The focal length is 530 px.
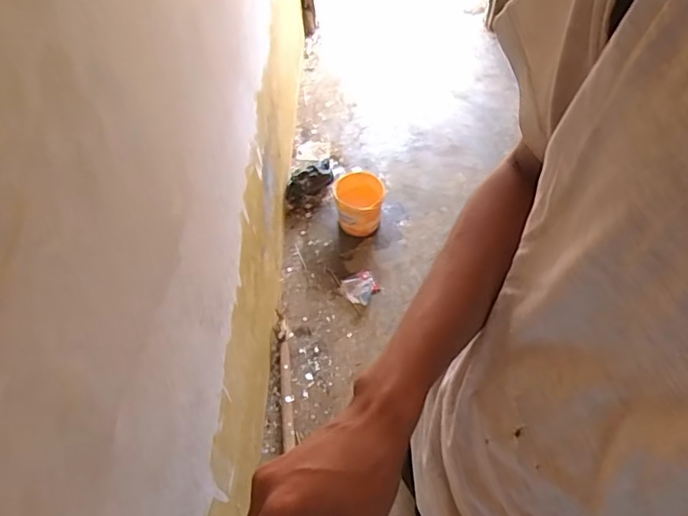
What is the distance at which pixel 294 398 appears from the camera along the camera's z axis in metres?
1.447

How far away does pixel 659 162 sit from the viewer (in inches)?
8.69

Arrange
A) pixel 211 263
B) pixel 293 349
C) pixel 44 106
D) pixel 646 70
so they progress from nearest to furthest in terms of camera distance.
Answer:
pixel 646 70
pixel 44 106
pixel 211 263
pixel 293 349

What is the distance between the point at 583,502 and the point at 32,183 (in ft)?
1.487

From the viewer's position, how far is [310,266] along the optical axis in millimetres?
1676

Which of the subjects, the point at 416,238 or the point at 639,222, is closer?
the point at 639,222

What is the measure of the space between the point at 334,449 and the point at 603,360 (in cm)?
16.5

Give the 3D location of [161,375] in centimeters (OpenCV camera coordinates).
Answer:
(-24.2, 15.5, 70.8)

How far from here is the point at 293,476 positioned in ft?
1.059

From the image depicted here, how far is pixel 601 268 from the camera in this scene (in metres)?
0.267

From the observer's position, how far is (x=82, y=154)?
0.499 metres

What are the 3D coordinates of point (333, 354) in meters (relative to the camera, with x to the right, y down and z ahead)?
(-0.030, 0.275, 1.522)

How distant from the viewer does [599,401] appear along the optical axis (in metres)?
0.296

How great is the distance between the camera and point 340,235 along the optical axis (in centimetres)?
170.0

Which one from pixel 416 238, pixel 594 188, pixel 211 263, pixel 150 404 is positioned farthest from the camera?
pixel 416 238

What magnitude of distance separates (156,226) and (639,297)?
58.4cm

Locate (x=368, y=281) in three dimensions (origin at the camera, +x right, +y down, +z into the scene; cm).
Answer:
(7.3, 7.0, 161.7)

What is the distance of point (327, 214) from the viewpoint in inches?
70.30

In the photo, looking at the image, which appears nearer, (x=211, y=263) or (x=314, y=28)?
(x=211, y=263)

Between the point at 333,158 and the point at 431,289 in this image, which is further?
the point at 333,158

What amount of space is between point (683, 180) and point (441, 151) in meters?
1.779

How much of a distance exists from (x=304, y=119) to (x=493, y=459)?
1.753 meters

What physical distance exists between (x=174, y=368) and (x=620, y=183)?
0.657 metres
